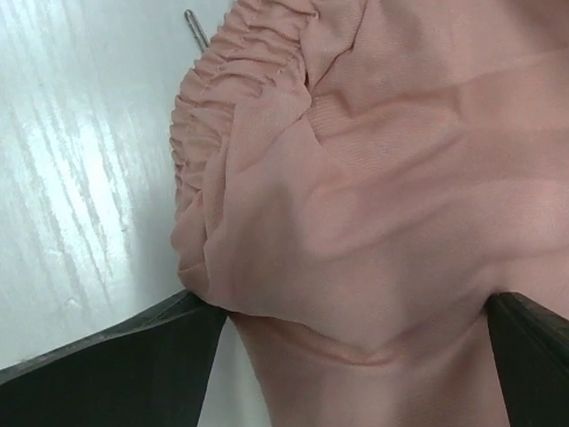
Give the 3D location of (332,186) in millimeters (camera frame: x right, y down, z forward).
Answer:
(13, -7, 133)

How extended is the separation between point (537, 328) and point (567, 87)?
75 millimetres

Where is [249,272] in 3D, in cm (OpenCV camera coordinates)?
(-0.8, 1.5, 13.3)

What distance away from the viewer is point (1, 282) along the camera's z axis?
162mm

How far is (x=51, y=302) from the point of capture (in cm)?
16.4

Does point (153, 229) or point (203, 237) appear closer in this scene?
point (203, 237)

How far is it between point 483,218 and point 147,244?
0.102 meters

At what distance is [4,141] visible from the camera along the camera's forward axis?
15.9cm

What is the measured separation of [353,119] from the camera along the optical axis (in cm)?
13.7

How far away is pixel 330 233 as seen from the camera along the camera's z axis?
0.427 ft

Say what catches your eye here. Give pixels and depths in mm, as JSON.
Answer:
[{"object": "shorts", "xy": [526, 168], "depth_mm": 135}]

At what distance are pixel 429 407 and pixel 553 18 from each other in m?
0.115

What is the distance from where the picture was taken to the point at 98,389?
8.6 centimetres

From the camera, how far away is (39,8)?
0.156 metres

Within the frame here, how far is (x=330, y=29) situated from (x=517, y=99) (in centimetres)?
5.6

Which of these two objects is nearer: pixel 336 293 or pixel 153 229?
pixel 336 293

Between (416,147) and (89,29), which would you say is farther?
(89,29)

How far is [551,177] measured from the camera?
0.136 m
